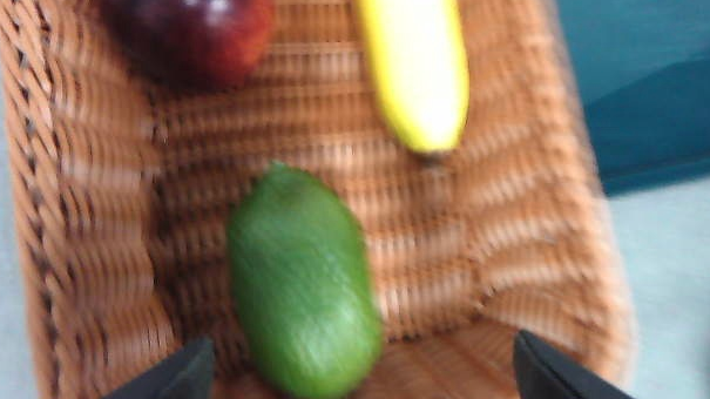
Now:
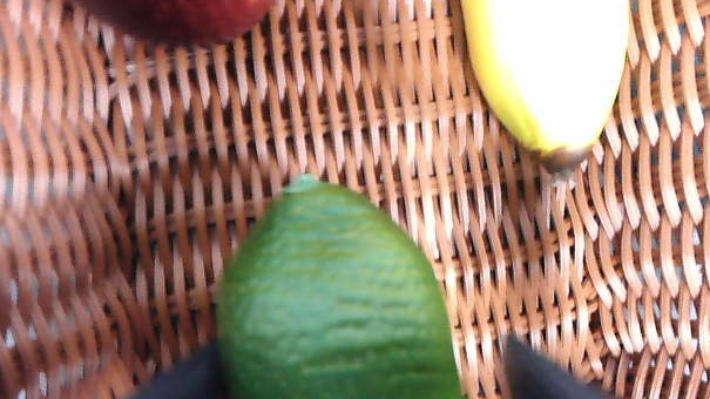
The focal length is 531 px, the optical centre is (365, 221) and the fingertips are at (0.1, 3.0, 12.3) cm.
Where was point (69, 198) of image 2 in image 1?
[130, 184]
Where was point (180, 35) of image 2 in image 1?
[204, 83]
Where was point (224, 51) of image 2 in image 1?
[225, 98]
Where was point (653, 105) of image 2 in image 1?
[490, 129]
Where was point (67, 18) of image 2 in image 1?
[131, 76]
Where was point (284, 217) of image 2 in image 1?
[269, 184]
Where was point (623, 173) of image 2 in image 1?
[480, 174]
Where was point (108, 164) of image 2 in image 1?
[152, 166]
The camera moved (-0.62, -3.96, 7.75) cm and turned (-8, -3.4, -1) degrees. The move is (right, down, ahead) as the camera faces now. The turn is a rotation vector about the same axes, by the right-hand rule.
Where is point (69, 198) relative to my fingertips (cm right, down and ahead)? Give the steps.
In image 1: (130, 184)
Lens distortion: small
Without the rotation = (130, 184) rotated by (8, 3.4, 1) degrees = (164, 106)
Parallax in x = 164 - 69 = 95 px
Pixels from centre = 164 - 365 = -201 px
Depth = (focal length * move right - pixels from centre * move ahead) / parallax = (531 * (-0.62) - (-201) * 7.75) / 95 = (-329.22 - (-1557.75)) / 95 = 1228.53 / 95 = 12.9 cm
Right of the camera = (x - centre x) * depth / focal length = (69 - 365) * 12.9 / 531 = -7.2 cm
Down from the camera = (y - centre y) * depth / focal length = (198 - 221) * 12.9 / 531 = -0.6 cm
From the fingertips = (right, down, depth) - fingertips = (-7.2, -0.6, 12.9) - (0.1, 3.0, 12.3) = (-7.3, -3.6, 0.6) cm
Between the fingers? no
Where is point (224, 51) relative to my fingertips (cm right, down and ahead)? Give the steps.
In image 1: (225, 98)
Lens distortion: small
Without the rotation = (225, 98) rotated by (8, 3.4, 1) degrees = (256, 17)
Parallax in y = 17 - 51 = -34 px
Pixels from centre = 17 - 221 = -204 px
Depth = (focal length * move down - pixels from centre * move ahead) / parallax = (531 * (-3.96) - (-204) * 7.75) / (-34) = (-2102.76 - (-1581)) / (-34) = -521.76 / (-34) = 15.3 cm
Right of the camera = (x - centre x) * depth / focal length = (224 - 365) * 15.3 / 531 = -4.1 cm
Down from the camera = (y - centre y) * depth / focal length = (51 - 221) * 15.3 / 531 = -4.9 cm
From the fingertips = (right, down, depth) - fingertips = (-4.1, -4.9, 15.3) - (0.1, 3.0, 12.3) = (-4.2, -7.9, 3.0) cm
Between the fingers? no
